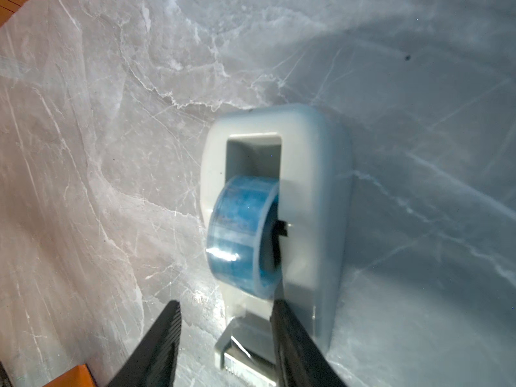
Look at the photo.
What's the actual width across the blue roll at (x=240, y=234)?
2.6 centimeters.

